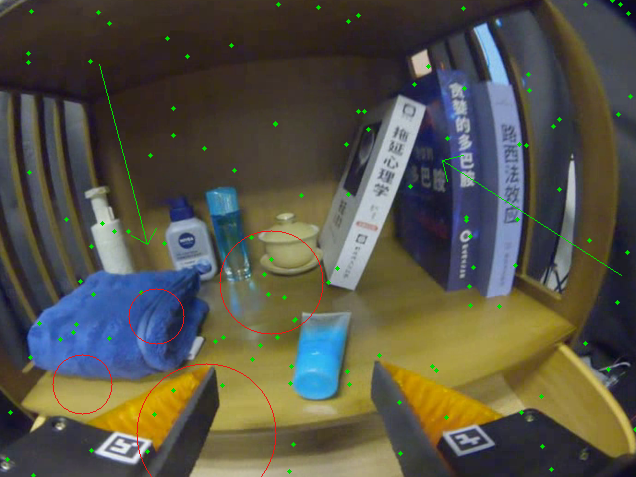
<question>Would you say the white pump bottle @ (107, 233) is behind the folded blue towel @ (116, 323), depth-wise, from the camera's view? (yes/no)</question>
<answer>yes</answer>
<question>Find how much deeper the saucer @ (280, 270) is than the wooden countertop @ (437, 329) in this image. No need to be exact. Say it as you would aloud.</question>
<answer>fourteen centimetres</answer>
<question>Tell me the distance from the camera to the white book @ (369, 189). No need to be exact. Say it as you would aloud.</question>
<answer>thirty-one centimetres</answer>
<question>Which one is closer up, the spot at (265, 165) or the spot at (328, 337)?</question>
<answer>the spot at (328, 337)</answer>
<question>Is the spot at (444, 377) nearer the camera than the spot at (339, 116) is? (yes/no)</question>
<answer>yes</answer>
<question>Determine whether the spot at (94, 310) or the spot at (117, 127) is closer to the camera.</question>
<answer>the spot at (94, 310)</answer>
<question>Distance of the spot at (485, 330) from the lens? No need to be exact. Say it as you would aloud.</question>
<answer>twenty-four centimetres</answer>
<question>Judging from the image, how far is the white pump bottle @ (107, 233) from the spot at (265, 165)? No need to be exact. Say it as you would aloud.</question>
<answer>twenty-six centimetres</answer>
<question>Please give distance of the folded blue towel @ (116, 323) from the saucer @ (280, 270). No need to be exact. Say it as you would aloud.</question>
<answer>twenty-three centimetres</answer>
